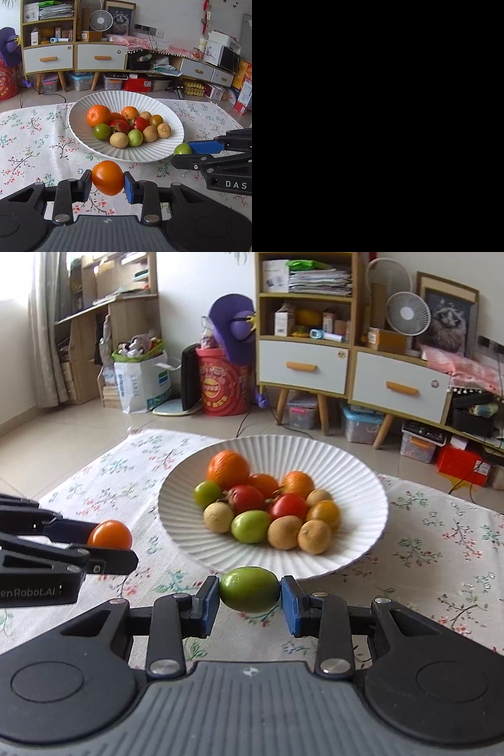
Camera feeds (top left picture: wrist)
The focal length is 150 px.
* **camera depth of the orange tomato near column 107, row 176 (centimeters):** 13.4
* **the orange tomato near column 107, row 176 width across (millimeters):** 29
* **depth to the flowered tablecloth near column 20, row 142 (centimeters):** 25.2
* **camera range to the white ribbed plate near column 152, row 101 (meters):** 0.317
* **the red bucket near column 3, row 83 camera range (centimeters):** 91.2
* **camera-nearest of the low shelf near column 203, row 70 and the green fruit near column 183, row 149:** green fruit
